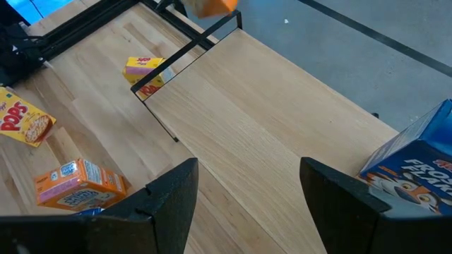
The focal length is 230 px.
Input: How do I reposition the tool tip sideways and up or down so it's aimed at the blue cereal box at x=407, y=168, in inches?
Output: right 5.0 and down 1.5
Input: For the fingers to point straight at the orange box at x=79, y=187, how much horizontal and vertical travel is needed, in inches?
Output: left 9.0 and down 5.5
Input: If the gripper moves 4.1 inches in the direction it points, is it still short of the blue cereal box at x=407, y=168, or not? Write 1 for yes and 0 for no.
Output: 0
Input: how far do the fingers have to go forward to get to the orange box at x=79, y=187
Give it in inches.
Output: 7.1
